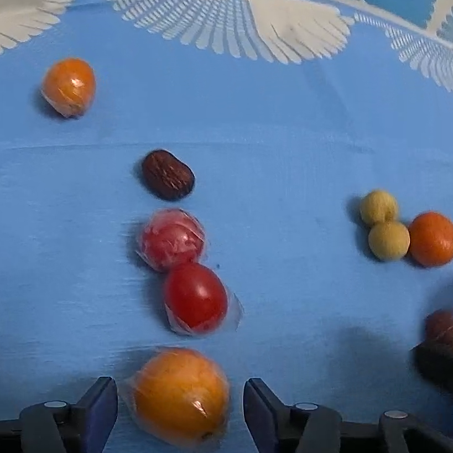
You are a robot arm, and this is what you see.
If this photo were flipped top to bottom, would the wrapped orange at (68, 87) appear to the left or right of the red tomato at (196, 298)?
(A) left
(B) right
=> (A) left
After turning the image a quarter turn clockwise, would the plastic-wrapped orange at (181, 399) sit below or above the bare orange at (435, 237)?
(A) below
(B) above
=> (B) above
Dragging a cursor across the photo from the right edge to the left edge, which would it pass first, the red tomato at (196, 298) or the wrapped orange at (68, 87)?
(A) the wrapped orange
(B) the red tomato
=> (B) the red tomato
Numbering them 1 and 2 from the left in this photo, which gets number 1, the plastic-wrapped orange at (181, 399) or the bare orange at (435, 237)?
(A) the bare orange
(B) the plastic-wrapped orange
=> (B) the plastic-wrapped orange
